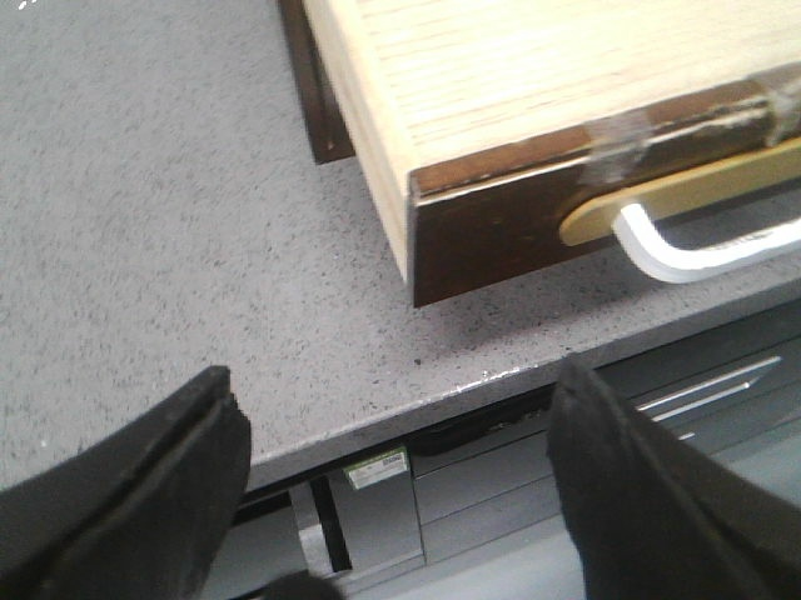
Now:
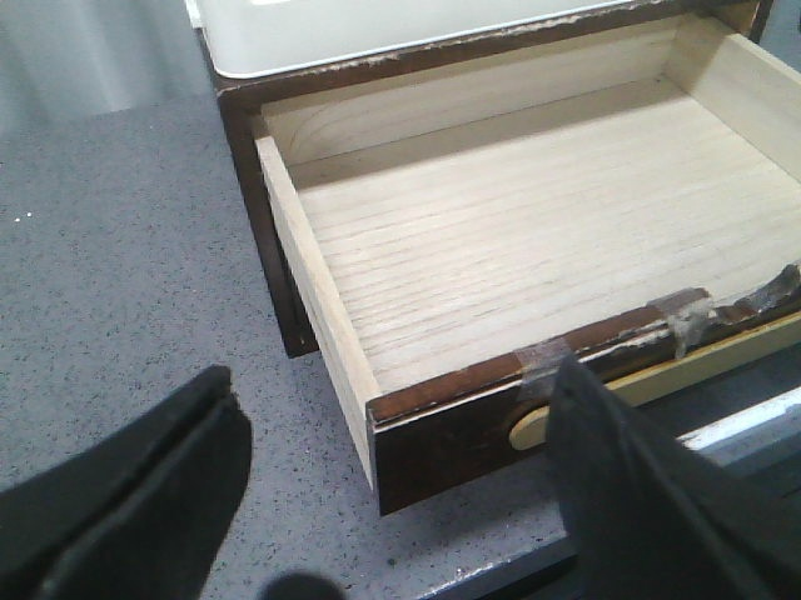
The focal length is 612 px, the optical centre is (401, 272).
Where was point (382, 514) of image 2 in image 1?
[415, 306]
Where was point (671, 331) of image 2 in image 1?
[768, 111]
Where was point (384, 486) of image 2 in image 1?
[421, 274]
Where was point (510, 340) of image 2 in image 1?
hidden
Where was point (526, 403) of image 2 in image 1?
[586, 188]
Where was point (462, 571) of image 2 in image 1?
[488, 373]
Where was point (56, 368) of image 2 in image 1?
[76, 162]
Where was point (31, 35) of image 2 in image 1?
out of view
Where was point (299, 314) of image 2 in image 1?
[328, 113]
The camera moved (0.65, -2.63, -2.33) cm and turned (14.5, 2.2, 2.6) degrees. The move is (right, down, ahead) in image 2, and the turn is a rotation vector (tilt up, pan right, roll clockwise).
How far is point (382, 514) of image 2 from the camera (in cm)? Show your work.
Same point in image 1: (415, 306)
Lens distortion: small
Without the rotation = (415, 306) rotated by (-14.5, -2.2, -2.6) degrees = (397, 467)
Shift in y = 467 - 514 = -47 px
Pixels from centre = 467 - 272 = 195 px
Depth = (focal length · move down - pixels from centre · move ahead) / shift = (612 · (-2.63) - 195 · (-2.33)) / (-47) = (-1609.56 - (-454.35)) / (-47) = -1155.21 / (-47) = 24.6 cm
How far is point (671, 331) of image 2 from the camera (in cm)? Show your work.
Same point in image 1: (768, 111)
Lens distortion: small
Without the rotation = (768, 111) rotated by (-14.5, -2.2, -2.6) degrees = (721, 256)
Shift in y = 256 - 331 = -75 px
Pixels from centre = 256 - 272 = -16 px
Depth = (focal length · move down - pixels from centre · move ahead) / shift = (612 · (-2.63) - (-16) · (-2.33)) / (-75) = (-1609.56 - 37.28) / (-75) = -1646.84 / (-75) = 22.0 cm
